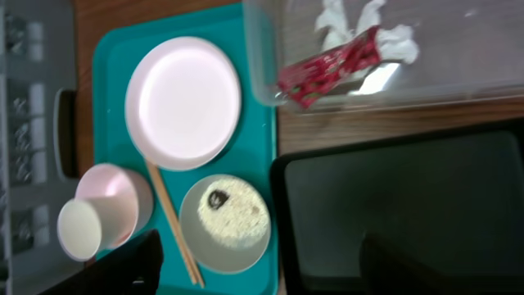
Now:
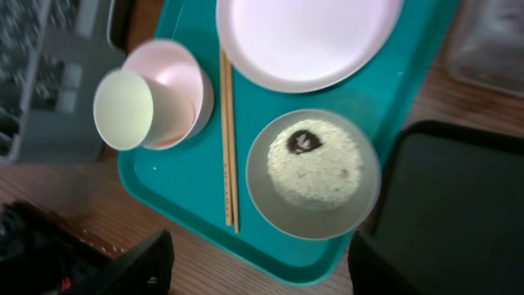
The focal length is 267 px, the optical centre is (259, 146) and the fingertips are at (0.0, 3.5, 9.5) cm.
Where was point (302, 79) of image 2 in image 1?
[204, 153]
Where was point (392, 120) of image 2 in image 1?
[269, 159]
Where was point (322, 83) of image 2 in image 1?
[217, 151]
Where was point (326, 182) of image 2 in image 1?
[246, 221]
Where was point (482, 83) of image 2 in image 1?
[314, 114]
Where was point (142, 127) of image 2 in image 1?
[96, 236]
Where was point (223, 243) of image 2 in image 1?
out of view
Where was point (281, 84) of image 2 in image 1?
[192, 162]
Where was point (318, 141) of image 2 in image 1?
[225, 195]
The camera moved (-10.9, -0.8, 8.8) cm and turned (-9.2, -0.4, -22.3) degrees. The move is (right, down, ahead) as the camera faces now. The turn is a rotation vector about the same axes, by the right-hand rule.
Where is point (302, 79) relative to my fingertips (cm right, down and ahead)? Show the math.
Same point in image 1: (204, 153)
Lens distortion: small
Corrected for the turn = (204, 153) rotated by (9.2, 0.4, 22.3) degrees = (215, 90)
Shift in x = 215 - 302 = -87 px
Pixels from centre = 215 - 259 = -44 px
Depth = (focal length * move right - pixels from centre * move ahead) / shift = (267 * (-10.9) - (-44) * 8.8) / (-87) = (-2910.3 - (-387.2)) / (-87) = -2523.1 / (-87) = 29.0 cm
Right of the camera = (x - centre x) * depth / focal length = (302 - 259) * 29.0 / 267 = 4.7 cm
Down from the camera = (y - centre y) * depth / focal length = (79 - 146) * 29.0 / 267 = -7.3 cm
From the fingertips = (right, down, depth) - fingertips = (4.7, -7.3, 29.0) - (0.0, 3.5, 9.5) = (4.7, -10.8, 19.5) cm
Is that point where the fingertips would close? no
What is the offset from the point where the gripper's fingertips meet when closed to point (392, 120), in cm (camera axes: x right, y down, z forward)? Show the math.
Same point in image 1: (269, 159)
Lens distortion: small
Corrected for the turn = (269, 159) rotated by (9.2, 0.4, 22.3) degrees = (273, 120)
Shift in x = 273 - 392 = -119 px
Pixels from centre = 273 - 259 = 14 px
Depth = (focal length * move right - pixels from centre * move ahead) / shift = (267 * (-10.9) - 14 * 8.8) / (-119) = (-2910.3 - 123.2) / (-119) = -3033.5 / (-119) = 25.5 cm
Right of the camera = (x - centre x) * depth / focal length = (392 - 259) * 25.5 / 267 = 12.7 cm
Down from the camera = (y - centre y) * depth / focal length = (120 - 146) * 25.5 / 267 = -2.5 cm
From the fingertips = (right, down, depth) - fingertips = (12.7, -2.5, 25.5) - (0.0, 3.5, 9.5) = (12.7, -6.0, 16.0) cm
Is that point where the fingertips would close? no
